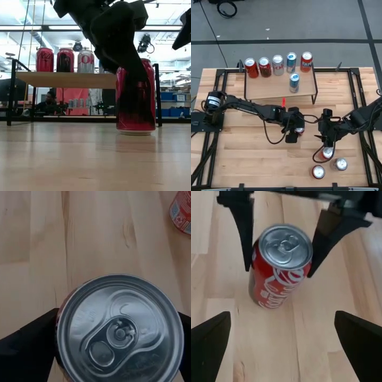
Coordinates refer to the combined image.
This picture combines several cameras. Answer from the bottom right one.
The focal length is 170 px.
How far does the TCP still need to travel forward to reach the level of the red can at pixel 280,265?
approximately 6.1 cm
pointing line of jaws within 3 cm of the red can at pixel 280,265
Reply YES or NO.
YES
